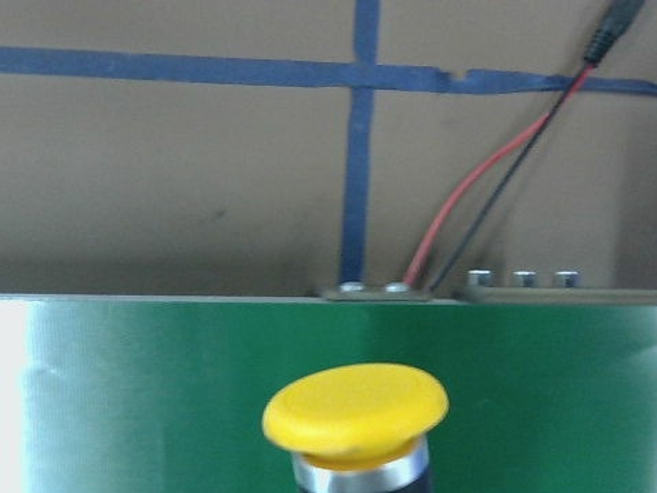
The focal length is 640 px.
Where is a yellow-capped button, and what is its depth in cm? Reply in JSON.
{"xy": [352, 417], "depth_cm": 14.4}
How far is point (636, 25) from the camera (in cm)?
26.5
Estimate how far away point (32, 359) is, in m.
0.199
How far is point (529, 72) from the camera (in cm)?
26.5
